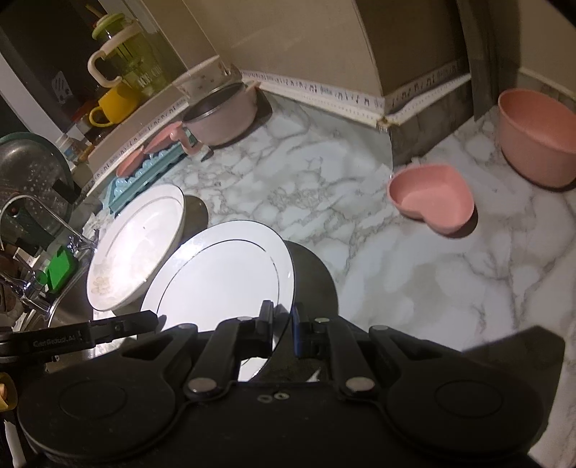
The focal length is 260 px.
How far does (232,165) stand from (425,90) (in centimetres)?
28.1

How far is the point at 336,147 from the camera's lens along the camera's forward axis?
30.9 cm

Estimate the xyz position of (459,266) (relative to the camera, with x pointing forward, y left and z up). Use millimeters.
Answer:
(174, -137, -17)

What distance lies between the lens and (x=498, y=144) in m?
0.212

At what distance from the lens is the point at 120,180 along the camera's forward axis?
0.537 meters

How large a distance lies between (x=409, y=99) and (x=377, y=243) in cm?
14.7

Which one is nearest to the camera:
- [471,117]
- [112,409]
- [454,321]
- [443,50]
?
[112,409]

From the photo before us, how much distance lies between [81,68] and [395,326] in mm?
749

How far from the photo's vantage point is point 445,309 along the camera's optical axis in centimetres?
16.4

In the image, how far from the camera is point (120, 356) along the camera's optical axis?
0.202 ft

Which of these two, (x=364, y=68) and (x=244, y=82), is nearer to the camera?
(x=364, y=68)

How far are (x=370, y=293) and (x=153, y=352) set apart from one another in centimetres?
16.5

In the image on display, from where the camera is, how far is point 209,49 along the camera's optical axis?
19.03 inches

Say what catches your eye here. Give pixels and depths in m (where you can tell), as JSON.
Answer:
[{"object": "round pink bowl", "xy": [536, 136]}, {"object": "pink heart-shaped dish", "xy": [432, 196], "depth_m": 0.214}, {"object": "colander", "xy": [28, 172]}]

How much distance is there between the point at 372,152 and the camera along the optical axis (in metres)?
0.261

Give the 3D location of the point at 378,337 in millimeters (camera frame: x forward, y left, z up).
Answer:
(80, -32, -30)

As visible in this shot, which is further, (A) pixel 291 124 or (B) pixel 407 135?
(A) pixel 291 124

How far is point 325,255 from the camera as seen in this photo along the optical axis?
0.233 meters
